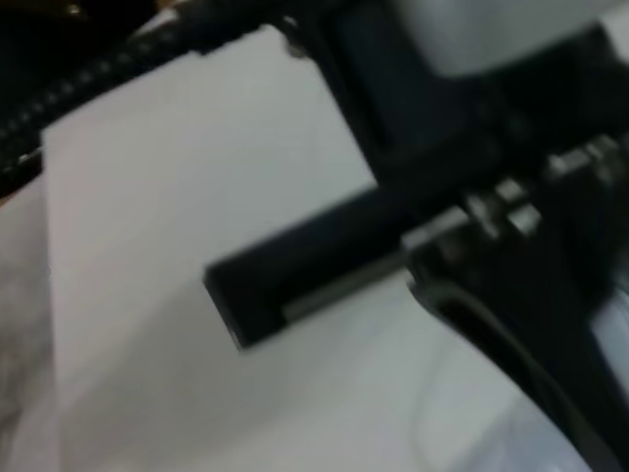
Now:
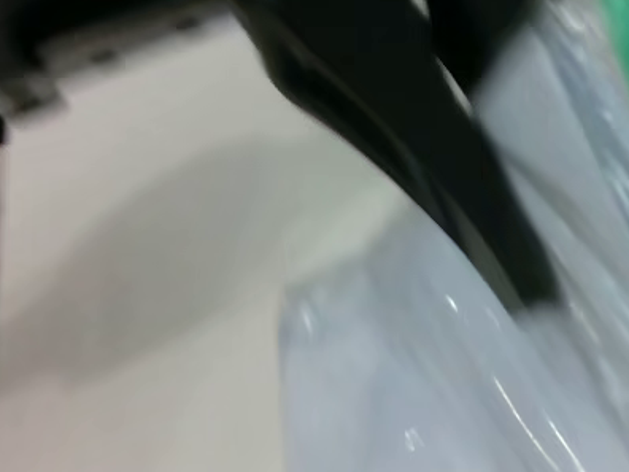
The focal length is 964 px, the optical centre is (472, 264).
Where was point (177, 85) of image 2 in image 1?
[238, 160]
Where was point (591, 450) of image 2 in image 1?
out of view
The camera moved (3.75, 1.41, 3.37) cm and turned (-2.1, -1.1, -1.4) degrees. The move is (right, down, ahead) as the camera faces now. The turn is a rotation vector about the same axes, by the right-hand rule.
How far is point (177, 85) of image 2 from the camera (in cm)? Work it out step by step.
In image 1: (238, 160)
Lens distortion: small
Without the rotation = (238, 160) rotated by (2.1, 1.1, 1.4) degrees = (259, 119)
Parallax in x = 259 - 177 = 82 px
Pixels from centre = 259 - 472 = -213 px
Depth = (focal length · move right - pixels from centre · move ahead) / parallax = (964 · 3.75 - (-213) · 3.37) / 82 = (3615 - (-717.81)) / 82 = 4332.81 / 82 = 52.8 cm
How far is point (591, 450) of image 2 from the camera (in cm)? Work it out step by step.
In image 1: out of view, so can't triangulate
Estimated depth ≈ 29.3 cm
